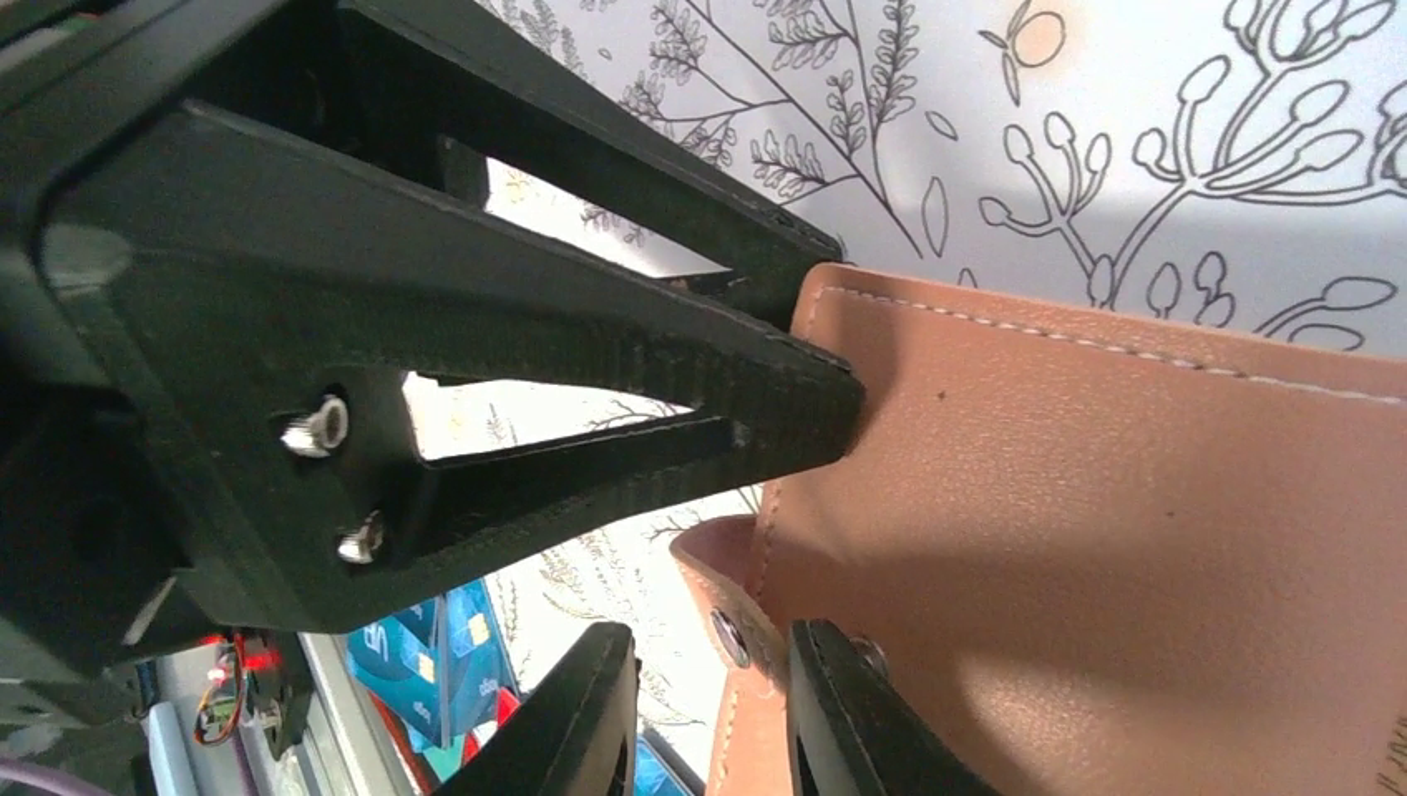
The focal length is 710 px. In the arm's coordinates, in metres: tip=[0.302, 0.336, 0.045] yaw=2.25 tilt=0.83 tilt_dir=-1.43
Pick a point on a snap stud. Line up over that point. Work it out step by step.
Snap stud: at (729, 634)
Going straight down, the gripper lands at: (762, 639)
Offset right in the image ≈ -0.008 m
Offset up in the image ≈ -0.002 m
Image right, in the arm's axes = (cos(yaw), sin(yaw)) = (cos(2.25), sin(2.25)) = (-0.628, 0.778)
Image up, in the arm's axes = (-sin(yaw), cos(yaw)) = (-0.778, -0.628)
Move = offset right × image right + offset up × image up = -0.008 × (-0.628, 0.778) + (-0.002) × (-0.778, -0.628) = (0.007, -0.005) m
Goal = tip + move = (0.302, 0.336) + (0.007, -0.005) = (0.309, 0.331) m
Length of the move = √(0.007² + (-0.005)²) = 0.009 m
Lined up before moving (within 0.02 m)? 0.009 < 0.02, so yes
